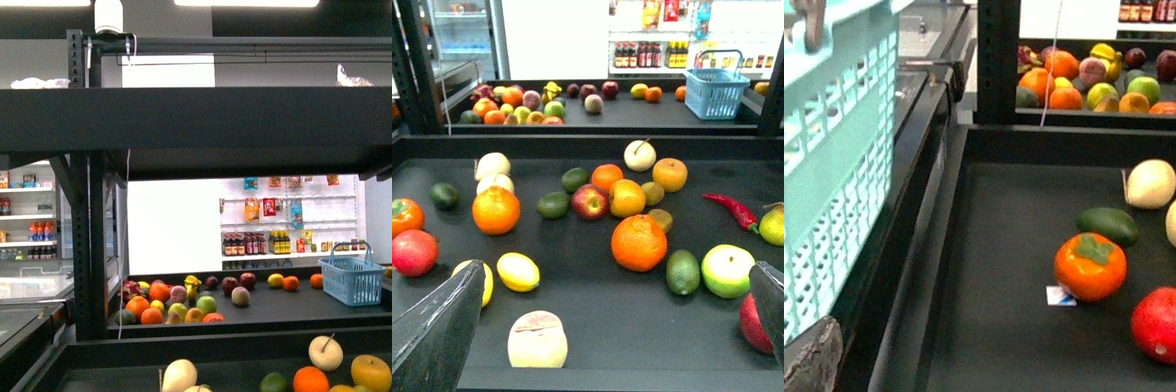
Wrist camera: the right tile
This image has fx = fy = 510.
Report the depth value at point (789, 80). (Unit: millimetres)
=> Somewhere near 245 millimetres.
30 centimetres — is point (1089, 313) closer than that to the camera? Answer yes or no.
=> no
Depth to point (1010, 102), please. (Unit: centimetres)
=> It's 116.5 centimetres away.
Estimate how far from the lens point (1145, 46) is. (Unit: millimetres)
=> Its depth is about 1350 millimetres.
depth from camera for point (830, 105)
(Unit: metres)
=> Looks like 0.309 metres.
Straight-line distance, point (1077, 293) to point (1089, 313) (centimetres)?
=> They're about 2.9 centimetres apart.
